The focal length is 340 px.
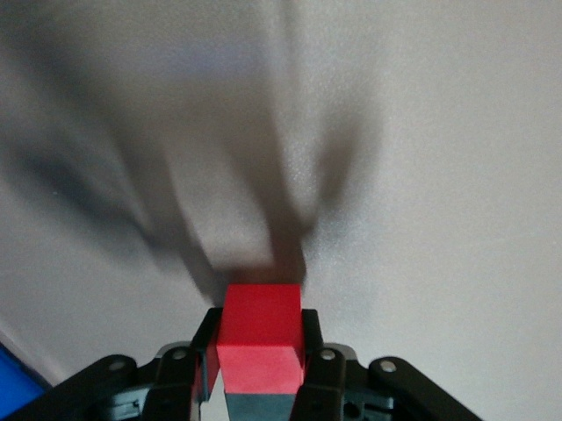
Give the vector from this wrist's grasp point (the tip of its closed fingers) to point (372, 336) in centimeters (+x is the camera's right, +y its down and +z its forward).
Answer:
(6.0, 0.6, 2.6)

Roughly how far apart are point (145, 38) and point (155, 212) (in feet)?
0.207

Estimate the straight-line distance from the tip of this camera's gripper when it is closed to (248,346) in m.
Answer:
0.040

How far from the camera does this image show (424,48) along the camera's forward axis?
0.350 ft

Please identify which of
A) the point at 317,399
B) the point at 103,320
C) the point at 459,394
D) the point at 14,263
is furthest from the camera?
the point at 459,394

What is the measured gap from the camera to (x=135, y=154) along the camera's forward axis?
0.121m

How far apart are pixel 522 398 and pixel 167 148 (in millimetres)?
288

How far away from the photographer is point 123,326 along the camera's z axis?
0.563 ft

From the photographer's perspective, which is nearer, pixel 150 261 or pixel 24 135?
pixel 24 135

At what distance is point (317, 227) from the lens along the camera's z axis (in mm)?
145

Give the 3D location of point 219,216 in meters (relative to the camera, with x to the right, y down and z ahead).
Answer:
(-0.026, 0.001, 0.138)

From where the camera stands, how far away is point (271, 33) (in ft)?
0.334

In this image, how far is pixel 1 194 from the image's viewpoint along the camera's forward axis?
124 millimetres

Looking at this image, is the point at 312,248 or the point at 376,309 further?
the point at 376,309

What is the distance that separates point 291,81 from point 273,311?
89 mm

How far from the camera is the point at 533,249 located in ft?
0.522

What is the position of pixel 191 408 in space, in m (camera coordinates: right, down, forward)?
(-0.024, 0.050, 0.087)

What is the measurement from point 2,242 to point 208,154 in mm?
93

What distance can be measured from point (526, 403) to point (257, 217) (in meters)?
0.252

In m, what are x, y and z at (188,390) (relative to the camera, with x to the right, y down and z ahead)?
(-0.026, 0.048, 0.091)

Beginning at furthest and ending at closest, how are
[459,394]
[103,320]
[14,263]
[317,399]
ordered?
[459,394]
[103,320]
[14,263]
[317,399]

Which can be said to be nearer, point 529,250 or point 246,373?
point 246,373

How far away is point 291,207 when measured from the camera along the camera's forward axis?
0.138 m

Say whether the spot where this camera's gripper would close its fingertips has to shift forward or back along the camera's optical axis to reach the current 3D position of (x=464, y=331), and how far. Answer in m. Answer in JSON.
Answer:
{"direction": "forward", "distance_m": 0.028}

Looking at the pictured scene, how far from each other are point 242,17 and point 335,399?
0.358 ft

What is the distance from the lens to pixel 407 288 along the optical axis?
0.556 ft

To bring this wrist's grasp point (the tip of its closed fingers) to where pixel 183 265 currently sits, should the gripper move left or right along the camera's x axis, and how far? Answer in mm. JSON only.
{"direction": "left", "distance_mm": 34}
